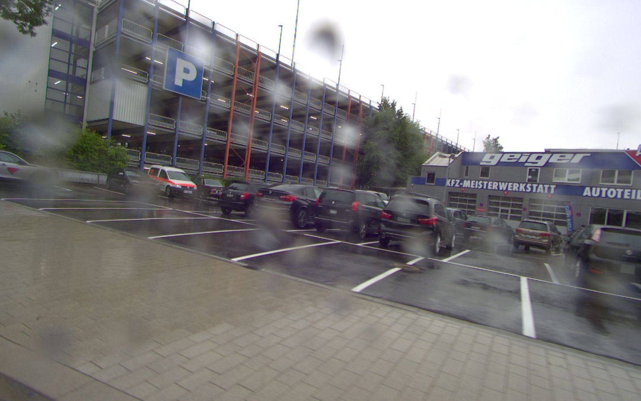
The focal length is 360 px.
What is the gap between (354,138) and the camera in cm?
5998

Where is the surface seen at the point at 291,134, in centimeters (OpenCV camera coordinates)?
(-348, -764, 4358)

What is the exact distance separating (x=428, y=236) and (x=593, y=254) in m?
3.81

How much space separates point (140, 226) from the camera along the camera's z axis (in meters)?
9.31

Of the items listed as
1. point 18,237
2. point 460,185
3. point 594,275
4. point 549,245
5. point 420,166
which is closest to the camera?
point 18,237

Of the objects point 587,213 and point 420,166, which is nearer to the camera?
point 587,213

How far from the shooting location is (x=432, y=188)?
147 ft

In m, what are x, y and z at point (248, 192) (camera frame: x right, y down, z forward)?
(-2.99, -0.33, 14.97)

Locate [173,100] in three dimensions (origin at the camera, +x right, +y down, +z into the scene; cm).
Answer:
(-1288, -842, 3141)

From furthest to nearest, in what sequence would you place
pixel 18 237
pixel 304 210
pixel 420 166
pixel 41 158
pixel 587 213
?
pixel 420 166, pixel 587 213, pixel 41 158, pixel 304 210, pixel 18 237

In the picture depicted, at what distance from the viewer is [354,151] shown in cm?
5031

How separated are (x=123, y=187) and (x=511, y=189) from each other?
36.5 m

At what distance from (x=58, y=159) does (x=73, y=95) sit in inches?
579

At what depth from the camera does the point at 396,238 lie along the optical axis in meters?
10.6

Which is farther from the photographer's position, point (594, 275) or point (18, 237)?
point (594, 275)

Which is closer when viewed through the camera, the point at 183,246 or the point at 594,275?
the point at 183,246

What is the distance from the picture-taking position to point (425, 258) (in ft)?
31.6

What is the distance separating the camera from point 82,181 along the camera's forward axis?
22.3m

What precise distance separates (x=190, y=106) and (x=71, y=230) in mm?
28349

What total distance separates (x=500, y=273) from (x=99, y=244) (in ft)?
28.7

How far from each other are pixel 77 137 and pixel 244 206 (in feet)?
48.1

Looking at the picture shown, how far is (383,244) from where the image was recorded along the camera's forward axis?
1107 centimetres

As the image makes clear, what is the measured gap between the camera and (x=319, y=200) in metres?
12.8
